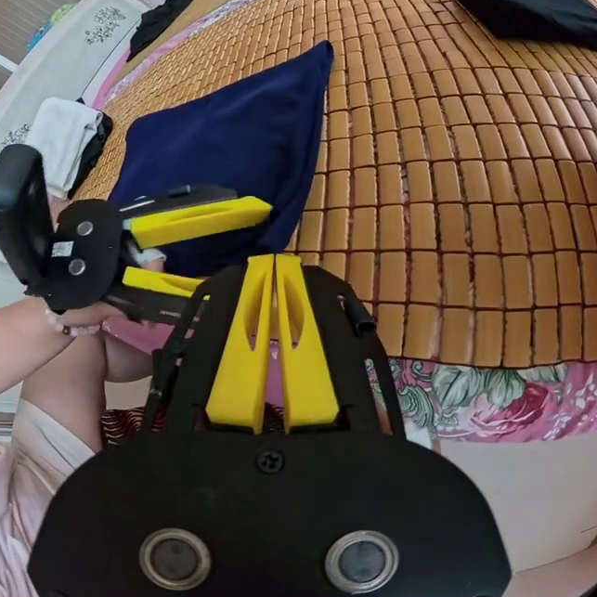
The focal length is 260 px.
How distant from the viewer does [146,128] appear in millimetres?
379

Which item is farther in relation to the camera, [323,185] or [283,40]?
[283,40]

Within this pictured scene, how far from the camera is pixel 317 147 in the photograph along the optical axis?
0.217m

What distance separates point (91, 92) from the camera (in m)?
0.786

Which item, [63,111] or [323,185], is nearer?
[323,185]

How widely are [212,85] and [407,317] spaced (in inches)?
19.45

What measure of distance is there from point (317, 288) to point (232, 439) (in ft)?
0.202

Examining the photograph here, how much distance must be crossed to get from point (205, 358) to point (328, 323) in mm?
40

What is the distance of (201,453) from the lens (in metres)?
0.049

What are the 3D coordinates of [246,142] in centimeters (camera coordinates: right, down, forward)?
(-5.8, -17.7, 25.7)

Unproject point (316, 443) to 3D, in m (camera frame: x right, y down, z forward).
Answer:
(0.004, 0.032, 0.053)

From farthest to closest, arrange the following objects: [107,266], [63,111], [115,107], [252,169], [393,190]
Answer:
1. [115,107]
2. [63,111]
3. [252,169]
4. [393,190]
5. [107,266]

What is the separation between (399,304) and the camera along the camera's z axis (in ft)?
0.607

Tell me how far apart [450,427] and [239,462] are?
187 mm

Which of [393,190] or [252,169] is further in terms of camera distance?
[252,169]

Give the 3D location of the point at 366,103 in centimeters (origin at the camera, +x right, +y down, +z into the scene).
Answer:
(7.5, -19.3, 21.1)

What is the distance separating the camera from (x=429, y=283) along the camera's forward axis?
0.582 ft

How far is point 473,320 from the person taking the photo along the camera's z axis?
162mm

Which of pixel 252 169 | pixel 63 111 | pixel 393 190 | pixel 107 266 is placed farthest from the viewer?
pixel 63 111

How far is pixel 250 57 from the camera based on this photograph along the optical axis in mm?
321

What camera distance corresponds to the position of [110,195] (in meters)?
0.387

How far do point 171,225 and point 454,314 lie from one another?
0.202m

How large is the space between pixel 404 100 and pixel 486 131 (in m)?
0.085
